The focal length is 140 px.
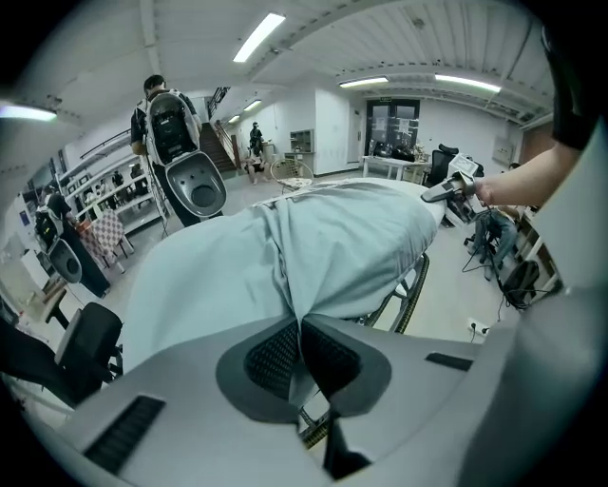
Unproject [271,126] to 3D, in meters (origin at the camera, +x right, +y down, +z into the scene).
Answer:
(-1.017, -4.067, 4.143)

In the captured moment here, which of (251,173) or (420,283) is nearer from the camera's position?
(420,283)

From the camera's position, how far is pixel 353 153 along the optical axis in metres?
4.360

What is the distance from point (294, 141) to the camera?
371.4 centimetres

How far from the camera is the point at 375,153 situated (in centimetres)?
178.3

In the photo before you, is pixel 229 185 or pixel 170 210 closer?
pixel 170 210

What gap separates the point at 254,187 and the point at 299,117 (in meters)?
2.399

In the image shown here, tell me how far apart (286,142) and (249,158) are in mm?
1444

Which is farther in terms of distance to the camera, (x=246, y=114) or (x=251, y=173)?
(x=246, y=114)

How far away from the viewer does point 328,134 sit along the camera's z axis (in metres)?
3.387

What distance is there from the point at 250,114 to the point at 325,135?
3870 millimetres

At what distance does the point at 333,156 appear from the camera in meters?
3.885

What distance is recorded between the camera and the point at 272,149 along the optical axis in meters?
4.471

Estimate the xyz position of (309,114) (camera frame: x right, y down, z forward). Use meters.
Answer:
(0.230, -3.356, 2.985)

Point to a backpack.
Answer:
(171,123)

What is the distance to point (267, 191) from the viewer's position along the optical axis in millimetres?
2973

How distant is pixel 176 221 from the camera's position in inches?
86.95

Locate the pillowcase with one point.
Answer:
(285, 257)

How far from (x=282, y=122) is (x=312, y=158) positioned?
171.0 centimetres
